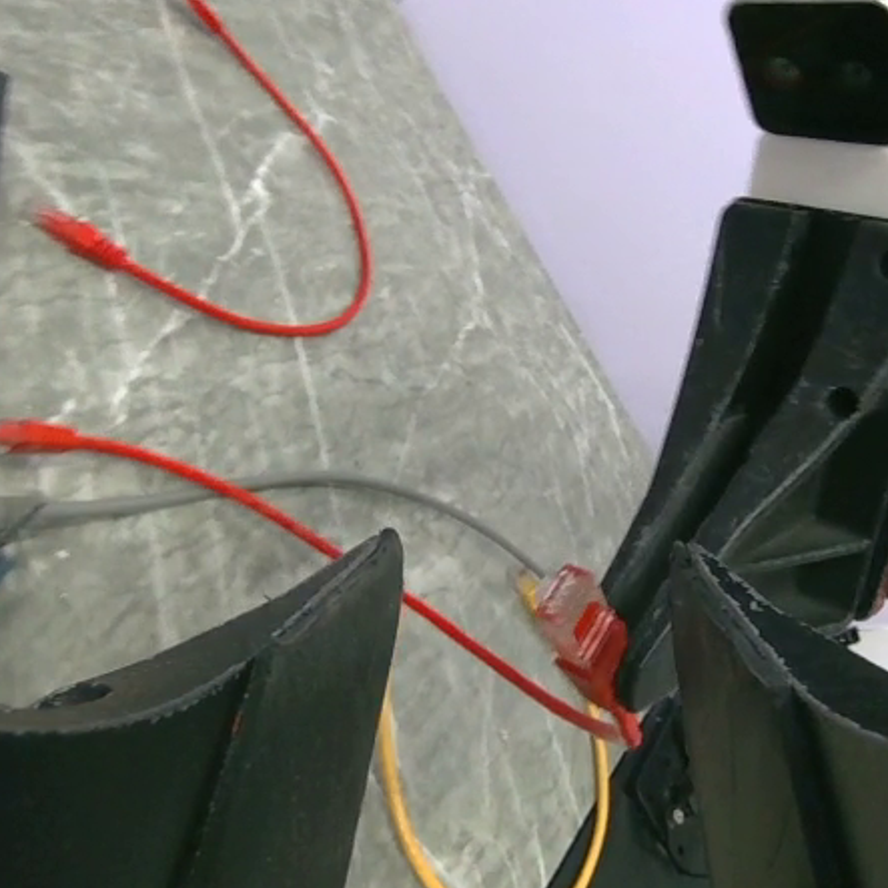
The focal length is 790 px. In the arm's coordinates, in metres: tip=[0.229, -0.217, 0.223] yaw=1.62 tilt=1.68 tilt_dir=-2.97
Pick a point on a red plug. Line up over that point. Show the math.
Red plug: at (578, 622)
Spot straight below the gripper: (20, 844)
Offset right in the picture ≈ 0.016 m
Offset up in the picture ≈ -0.006 m (measured parallel to the ground, though from here the point appears above the landing spot)
Picture right, in the arm's axes = (cos(yaw), sin(yaw)) = (cos(1.62), sin(1.62)) = (-0.049, 0.999)
Picture up, in the arm's axes = (-sin(yaw), cos(yaw)) = (-0.999, -0.049)
Move = offset right · picture right + offset up · picture up = 0.016 · (-0.049, 0.999) + (-0.006) · (-0.999, -0.049) = (0.005, 0.016) m
Goal = tip + move = (0.229, -0.217) + (0.005, 0.016) = (0.234, -0.201) m
Length of the move = √(0.005² + 0.016²) = 0.017 m
Lined up already (within 0.02 m)? 0.017 < 0.02, so yes
